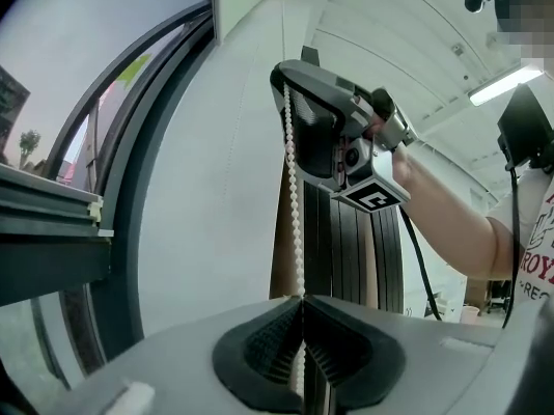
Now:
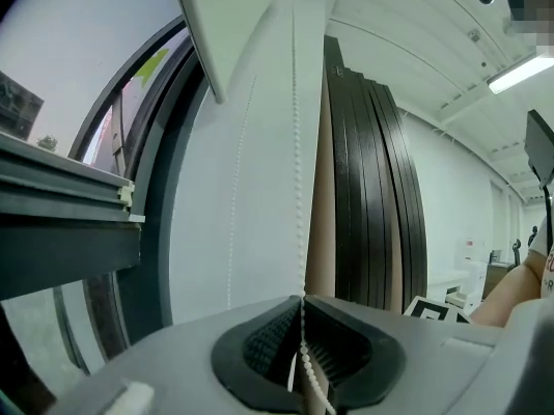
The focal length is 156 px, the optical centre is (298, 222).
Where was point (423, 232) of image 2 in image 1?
[398, 240]
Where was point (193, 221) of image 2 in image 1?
[160, 235]
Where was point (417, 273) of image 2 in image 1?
[392, 281]
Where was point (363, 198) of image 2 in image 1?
[335, 206]
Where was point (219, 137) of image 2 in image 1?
[186, 151]
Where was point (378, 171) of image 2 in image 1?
hidden
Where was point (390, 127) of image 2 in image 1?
hidden
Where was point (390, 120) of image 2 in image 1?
hidden
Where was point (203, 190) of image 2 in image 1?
[169, 204]
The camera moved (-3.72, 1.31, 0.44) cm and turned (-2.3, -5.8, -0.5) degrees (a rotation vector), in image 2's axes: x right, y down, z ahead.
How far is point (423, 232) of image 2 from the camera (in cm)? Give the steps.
Match in image 1: (398, 240)
Lens distortion: too large to triangulate
Depth ~ 48.8 cm
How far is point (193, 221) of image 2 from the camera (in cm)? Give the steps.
Match in image 1: (160, 235)
Lens distortion: too large to triangulate
Depth ~ 23.9 cm
